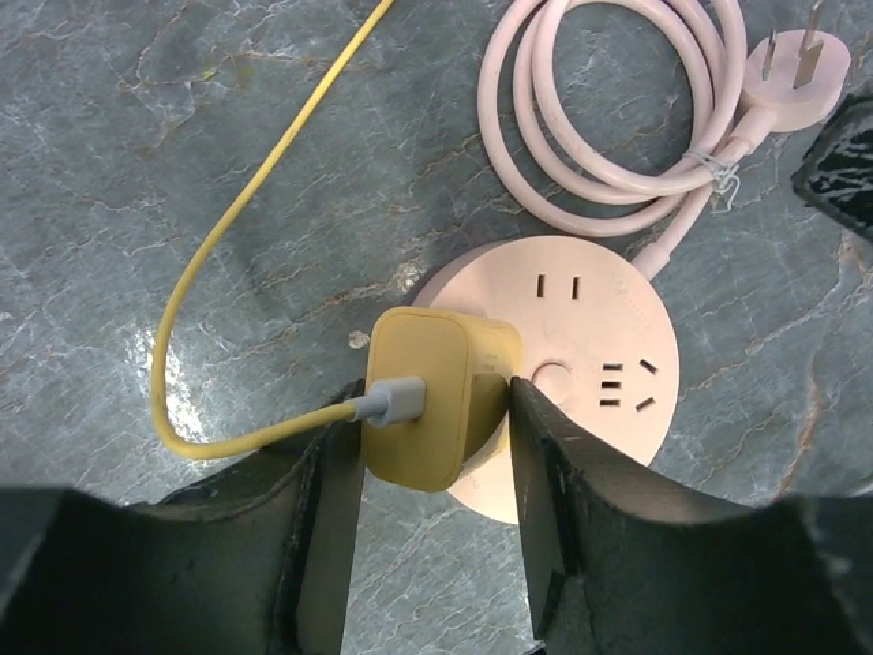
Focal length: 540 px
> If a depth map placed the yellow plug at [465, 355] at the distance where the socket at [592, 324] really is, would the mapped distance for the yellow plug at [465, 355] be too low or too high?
Too high.
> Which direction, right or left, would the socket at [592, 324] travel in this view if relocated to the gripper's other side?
Left.
